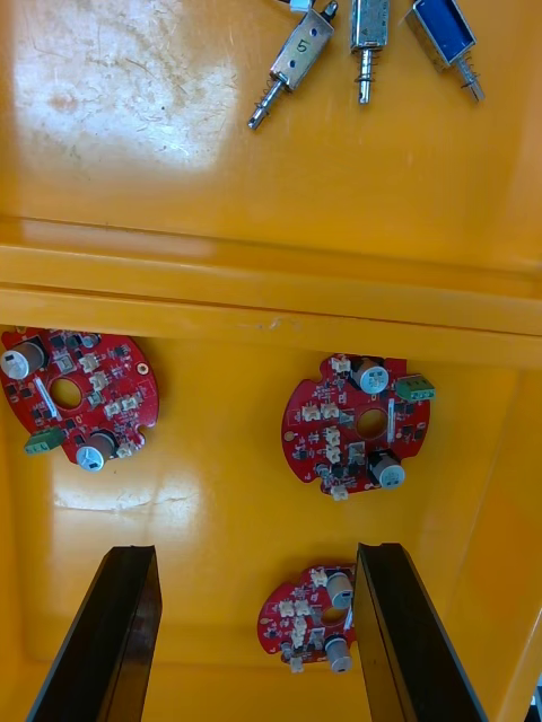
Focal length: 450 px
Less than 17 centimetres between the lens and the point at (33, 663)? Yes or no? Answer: no
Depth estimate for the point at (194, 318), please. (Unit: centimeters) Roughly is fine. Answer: Roughly 18 centimetres from the viewpoint.
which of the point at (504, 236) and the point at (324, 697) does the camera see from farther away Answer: The point at (324, 697) is further.
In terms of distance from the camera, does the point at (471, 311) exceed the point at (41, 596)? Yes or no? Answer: no
